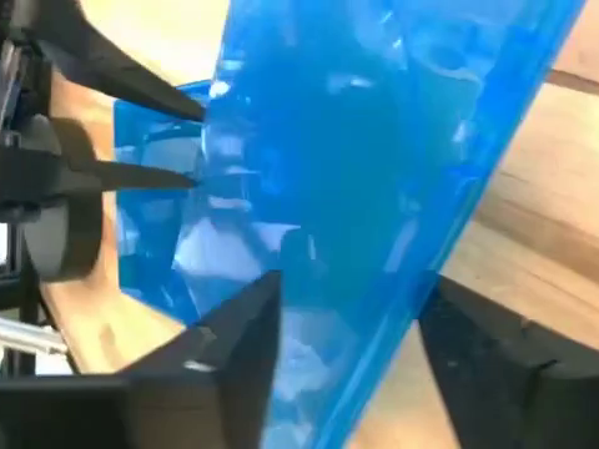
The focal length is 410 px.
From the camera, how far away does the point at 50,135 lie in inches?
13.69

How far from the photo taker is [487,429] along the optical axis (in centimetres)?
7.5

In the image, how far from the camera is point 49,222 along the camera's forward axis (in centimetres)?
36.6

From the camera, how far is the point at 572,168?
4.08 inches

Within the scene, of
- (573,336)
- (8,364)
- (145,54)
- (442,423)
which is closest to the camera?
(573,336)

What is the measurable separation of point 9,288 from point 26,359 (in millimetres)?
118

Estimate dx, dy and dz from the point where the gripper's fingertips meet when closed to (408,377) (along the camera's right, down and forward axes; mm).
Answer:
(24, 37, 37)

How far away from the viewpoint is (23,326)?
0.457m

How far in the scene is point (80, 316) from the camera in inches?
15.69

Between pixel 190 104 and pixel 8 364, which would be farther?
pixel 8 364

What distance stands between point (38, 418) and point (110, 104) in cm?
32.1

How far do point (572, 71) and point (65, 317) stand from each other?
1.569ft

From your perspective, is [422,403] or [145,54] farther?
[145,54]

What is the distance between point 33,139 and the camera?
1.229 ft

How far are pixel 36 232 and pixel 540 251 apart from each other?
42.0 cm

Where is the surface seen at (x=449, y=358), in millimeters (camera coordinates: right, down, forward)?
(34, 30, 89)

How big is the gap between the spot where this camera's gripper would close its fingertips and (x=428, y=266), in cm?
2.1

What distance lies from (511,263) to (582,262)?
0.018 meters

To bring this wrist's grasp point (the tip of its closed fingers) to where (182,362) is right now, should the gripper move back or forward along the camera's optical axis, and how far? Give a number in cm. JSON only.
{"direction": "back", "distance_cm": 4.8}

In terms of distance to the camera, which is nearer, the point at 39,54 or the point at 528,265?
the point at 528,265

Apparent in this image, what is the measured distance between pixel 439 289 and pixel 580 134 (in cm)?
5.7

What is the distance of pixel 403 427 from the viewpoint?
0.485 feet

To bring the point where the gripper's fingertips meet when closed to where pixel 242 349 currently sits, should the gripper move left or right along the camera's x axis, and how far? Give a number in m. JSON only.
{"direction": "left", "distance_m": 0.025}

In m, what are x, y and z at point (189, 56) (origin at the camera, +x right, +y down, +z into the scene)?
(-0.062, -0.094, 0.230)

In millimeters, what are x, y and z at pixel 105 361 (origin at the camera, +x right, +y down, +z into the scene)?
(-169, 119, 361)

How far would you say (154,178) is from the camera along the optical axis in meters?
0.181

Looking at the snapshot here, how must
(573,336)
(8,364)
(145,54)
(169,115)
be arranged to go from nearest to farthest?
(573,336), (169,115), (145,54), (8,364)
